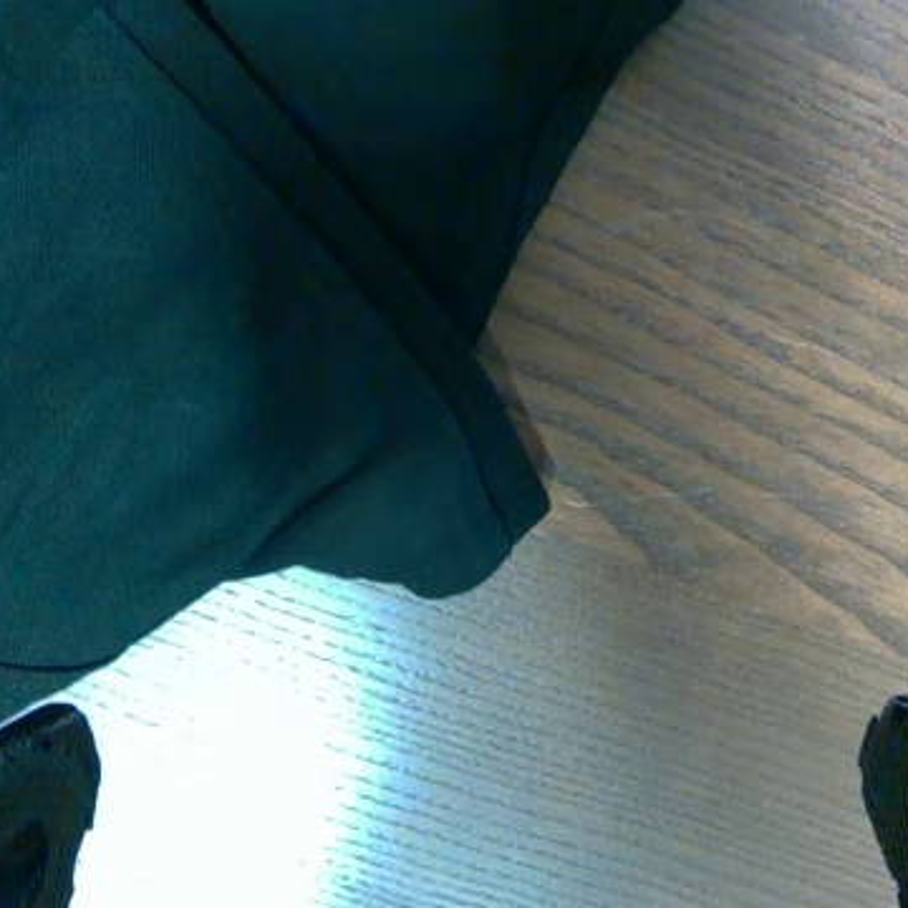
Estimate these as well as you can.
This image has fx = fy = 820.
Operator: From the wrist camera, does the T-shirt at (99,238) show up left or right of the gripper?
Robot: Left, I think.
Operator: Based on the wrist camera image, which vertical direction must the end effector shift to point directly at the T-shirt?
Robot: Move the hand up.
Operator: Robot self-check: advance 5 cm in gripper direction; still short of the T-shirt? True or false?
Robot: true
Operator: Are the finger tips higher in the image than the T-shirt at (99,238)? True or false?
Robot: False.
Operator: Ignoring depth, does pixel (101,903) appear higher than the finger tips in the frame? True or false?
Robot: False.
